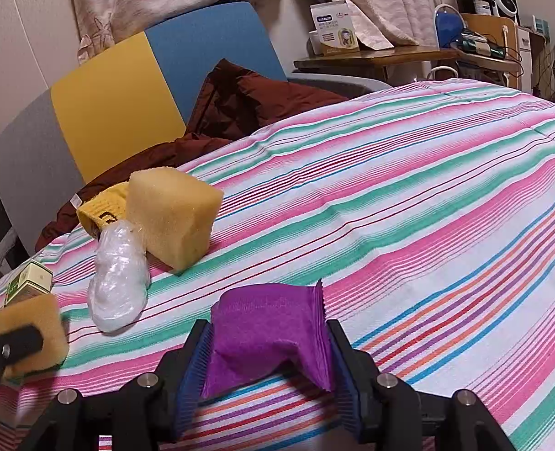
- From the camera's point of view, is pixel column 58, row 427 more than 0.7 inches away? Yes or no?
- yes
- From the camera's point of view, is pixel column 146, row 409 more than 5 inches away? Yes or no?
- no
- From the camera's point of view, is pixel column 76, row 229 more than 30 inches away? Yes or no?
- no
- From the camera's point of view, is pixel column 319, row 327 more than 2 inches away? Yes or no?
- yes
- From the camera's point of view, is pixel column 272, row 308 more than 3.3 inches away? Yes or no?
- yes
- From the camera's point of view, is pixel column 40, row 376 more than 10 inches away? Yes or no?
- no
